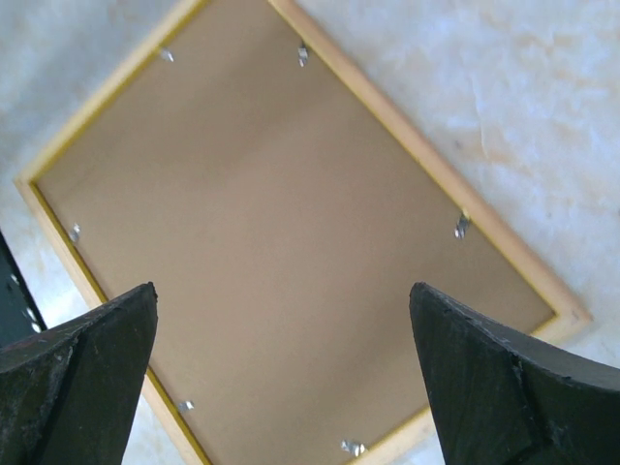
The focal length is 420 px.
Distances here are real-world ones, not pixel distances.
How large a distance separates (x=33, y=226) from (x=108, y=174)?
11.8cm

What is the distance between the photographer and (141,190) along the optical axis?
407mm

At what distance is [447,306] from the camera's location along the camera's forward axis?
11.8 centimetres

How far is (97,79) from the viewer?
1.446 ft

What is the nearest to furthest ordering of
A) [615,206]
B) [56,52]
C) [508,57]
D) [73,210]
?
[615,206] → [508,57] → [73,210] → [56,52]

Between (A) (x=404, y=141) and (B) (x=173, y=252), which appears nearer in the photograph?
(A) (x=404, y=141)

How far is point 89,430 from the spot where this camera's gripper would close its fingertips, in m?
0.073

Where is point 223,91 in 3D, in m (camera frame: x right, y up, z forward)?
(-0.083, 0.134, 0.396)

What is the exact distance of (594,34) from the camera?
1.070 ft

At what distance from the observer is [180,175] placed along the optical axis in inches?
15.65

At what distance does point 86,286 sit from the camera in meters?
0.414

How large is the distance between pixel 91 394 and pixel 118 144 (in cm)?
37.6

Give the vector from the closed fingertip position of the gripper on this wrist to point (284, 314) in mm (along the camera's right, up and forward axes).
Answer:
(-13, -50, 218)

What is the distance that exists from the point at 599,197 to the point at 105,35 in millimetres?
491

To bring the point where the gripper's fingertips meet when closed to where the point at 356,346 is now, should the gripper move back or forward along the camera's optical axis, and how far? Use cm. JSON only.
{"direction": "forward", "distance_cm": 20.4}

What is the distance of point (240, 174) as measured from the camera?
1.254ft

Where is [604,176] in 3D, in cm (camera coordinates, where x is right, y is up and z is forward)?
(21.9, 4.1, 31.8)

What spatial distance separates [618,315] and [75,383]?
355 mm

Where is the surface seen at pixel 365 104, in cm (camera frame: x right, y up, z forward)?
(4.7, 11.0, 36.3)

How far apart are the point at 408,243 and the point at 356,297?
0.062 metres

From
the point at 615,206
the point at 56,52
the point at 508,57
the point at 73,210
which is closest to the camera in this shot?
the point at 615,206

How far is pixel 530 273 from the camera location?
12.75 inches

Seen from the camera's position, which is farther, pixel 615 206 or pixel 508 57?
pixel 508 57

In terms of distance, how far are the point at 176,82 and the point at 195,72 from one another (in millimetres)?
22

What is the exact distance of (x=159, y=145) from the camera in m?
0.406

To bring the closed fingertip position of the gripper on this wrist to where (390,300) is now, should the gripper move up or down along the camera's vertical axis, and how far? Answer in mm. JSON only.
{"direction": "down", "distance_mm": 35}
